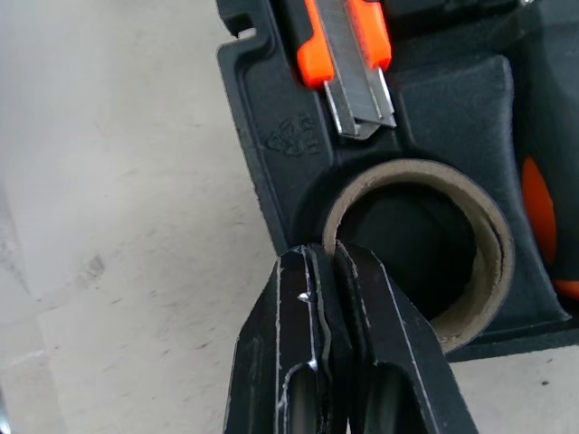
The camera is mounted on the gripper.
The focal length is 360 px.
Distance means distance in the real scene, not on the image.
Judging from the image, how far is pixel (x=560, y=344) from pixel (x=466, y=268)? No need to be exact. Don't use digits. Three centimetres.
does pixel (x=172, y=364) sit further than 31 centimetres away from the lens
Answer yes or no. No.
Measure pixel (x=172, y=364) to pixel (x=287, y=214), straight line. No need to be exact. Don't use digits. Eight centimetres.
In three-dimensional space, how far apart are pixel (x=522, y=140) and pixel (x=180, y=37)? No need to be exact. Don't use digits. Thirteen centimetres.
